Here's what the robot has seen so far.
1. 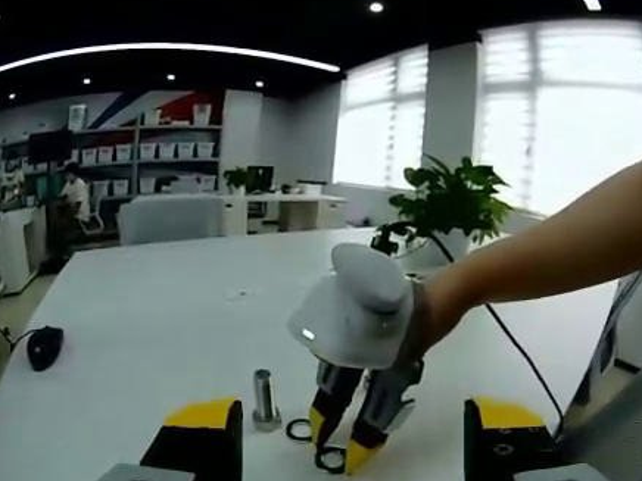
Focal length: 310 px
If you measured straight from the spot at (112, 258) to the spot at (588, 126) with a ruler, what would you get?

Around 2.98 meters.

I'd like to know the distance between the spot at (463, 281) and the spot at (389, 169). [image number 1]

Best guess: 3.70 meters.

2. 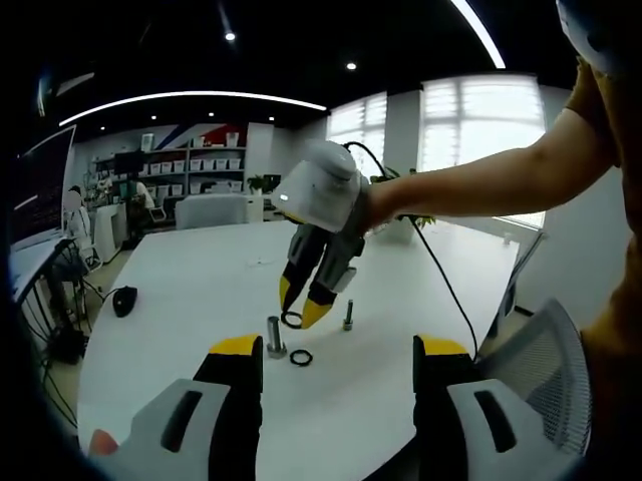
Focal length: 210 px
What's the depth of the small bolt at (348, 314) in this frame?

Close to 0.36 meters.

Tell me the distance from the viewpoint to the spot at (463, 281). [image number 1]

The depth is 0.23 meters.

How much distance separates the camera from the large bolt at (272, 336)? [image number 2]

Close to 0.27 meters.

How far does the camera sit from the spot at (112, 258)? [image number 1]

Somewhere near 0.85 meters.

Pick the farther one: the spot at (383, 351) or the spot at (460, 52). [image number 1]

the spot at (460, 52)

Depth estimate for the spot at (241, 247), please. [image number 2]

Roughly 0.75 meters.

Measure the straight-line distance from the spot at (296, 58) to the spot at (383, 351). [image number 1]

roughly 5.02 meters

